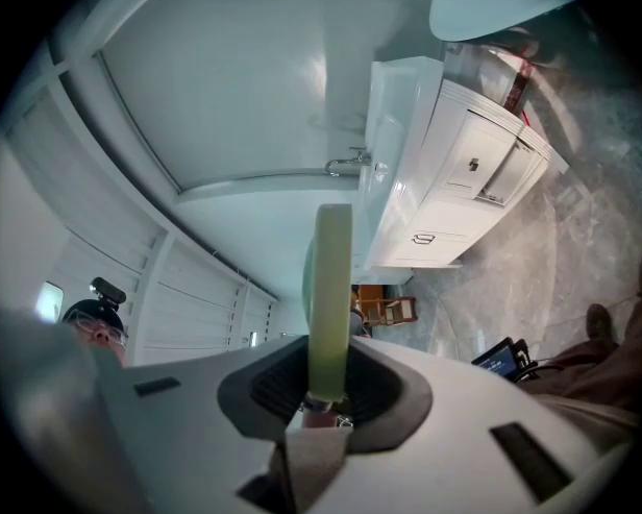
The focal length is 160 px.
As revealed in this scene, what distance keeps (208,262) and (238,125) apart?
1805 millimetres

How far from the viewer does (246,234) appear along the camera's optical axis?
64.88 inches

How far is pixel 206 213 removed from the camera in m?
1.330

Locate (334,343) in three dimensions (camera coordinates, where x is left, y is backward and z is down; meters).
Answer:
(-0.008, -0.090, 0.054)

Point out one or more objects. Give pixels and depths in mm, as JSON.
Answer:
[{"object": "soap dish", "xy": [328, 296], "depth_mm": 94}]

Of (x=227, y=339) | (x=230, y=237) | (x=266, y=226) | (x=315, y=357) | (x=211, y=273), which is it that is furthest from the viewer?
(x=227, y=339)

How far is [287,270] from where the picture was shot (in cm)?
258.1

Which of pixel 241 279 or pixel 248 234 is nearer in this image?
pixel 248 234

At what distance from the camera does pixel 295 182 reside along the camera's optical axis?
1.113m

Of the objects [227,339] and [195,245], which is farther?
[227,339]

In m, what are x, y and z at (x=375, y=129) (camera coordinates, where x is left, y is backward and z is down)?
(-0.274, -0.637, -0.643)

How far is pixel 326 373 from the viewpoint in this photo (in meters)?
0.086

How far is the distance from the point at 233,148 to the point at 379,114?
0.983m

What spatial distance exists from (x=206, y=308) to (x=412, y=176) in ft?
9.302

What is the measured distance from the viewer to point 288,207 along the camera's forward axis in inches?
49.76

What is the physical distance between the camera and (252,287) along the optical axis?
3.210 m

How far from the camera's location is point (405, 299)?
1721 mm

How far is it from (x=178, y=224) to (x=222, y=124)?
4.529ft
